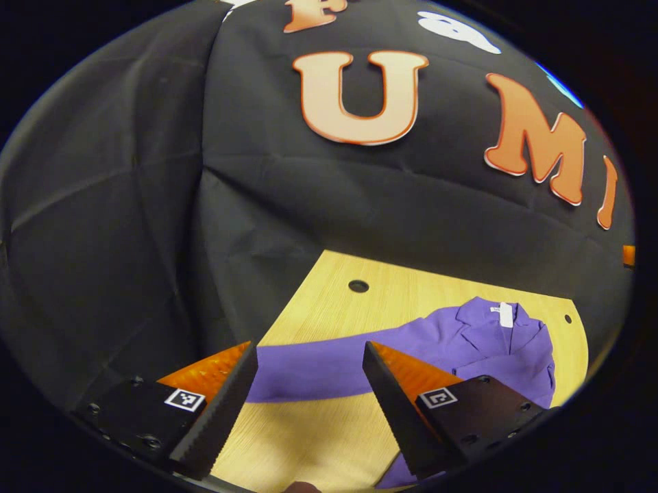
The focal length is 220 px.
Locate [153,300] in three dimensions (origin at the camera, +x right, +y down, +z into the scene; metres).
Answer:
(-0.464, 0.165, 0.432)

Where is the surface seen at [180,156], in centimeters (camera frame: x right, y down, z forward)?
(-40.9, -29.8, 46.6)

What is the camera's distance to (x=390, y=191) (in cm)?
52.6

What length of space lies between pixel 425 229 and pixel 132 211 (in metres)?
0.752

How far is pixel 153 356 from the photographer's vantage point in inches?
15.19

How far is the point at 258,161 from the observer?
0.567 metres

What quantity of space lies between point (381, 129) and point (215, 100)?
1.654 ft

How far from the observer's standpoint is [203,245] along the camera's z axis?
659mm

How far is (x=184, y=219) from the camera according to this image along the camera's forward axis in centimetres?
54.2

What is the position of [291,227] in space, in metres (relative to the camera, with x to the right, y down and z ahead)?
(-0.120, -0.070, 0.700)

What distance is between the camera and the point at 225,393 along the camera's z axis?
2.84 inches

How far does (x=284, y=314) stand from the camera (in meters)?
0.455

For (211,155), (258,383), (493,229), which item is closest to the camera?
(258,383)

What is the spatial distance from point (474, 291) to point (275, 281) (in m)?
0.690

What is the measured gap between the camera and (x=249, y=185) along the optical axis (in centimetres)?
61.7

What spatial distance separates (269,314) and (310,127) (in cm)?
76.1

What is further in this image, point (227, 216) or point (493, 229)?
point (227, 216)

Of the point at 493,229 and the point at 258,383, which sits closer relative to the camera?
the point at 258,383

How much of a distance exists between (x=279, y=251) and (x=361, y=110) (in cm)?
56.5

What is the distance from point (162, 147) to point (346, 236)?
0.611 m

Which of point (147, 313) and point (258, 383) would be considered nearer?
point (258, 383)

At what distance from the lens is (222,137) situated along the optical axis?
53.8 centimetres

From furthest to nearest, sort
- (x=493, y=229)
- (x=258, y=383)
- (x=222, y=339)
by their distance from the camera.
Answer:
(x=222, y=339)
(x=493, y=229)
(x=258, y=383)
